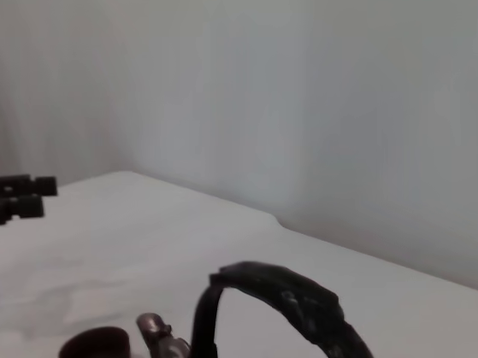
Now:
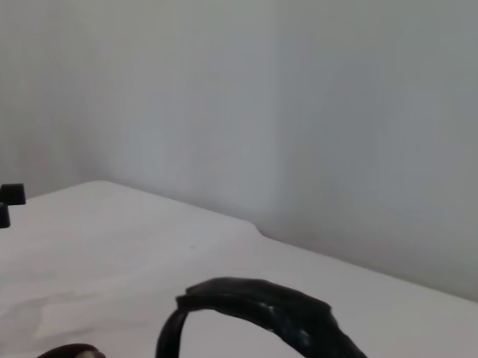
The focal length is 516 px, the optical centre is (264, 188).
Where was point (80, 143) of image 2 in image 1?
[104, 134]
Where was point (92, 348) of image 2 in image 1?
[122, 330]
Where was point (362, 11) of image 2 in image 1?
[384, 6]
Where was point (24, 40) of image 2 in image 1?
[50, 33]
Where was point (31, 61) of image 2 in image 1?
[56, 54]
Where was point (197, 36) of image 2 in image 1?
[220, 30]
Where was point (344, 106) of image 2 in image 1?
[364, 100]
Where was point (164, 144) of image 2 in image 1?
[186, 136]
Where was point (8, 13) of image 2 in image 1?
[34, 6]
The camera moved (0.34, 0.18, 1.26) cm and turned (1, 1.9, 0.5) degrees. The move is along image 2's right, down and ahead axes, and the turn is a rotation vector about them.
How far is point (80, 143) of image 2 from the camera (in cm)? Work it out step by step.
In image 1: (104, 134)
Lens distortion: small
Without the rotation = (104, 134) rotated by (-1, -1.9, -0.5) degrees = (85, 144)
Shift in x = 85 - 80 = 5 px, too small to triangulate
Estimated depth ~ 100.7 cm
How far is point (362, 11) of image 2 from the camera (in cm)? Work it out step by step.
In image 1: (384, 6)
Lens distortion: small
Without the rotation = (384, 6) rotated by (-1, -1.9, -0.5) degrees = (364, 16)
Shift in y = 16 - 11 = 5 px, too small to triangulate
Estimated depth ~ 50.9 cm
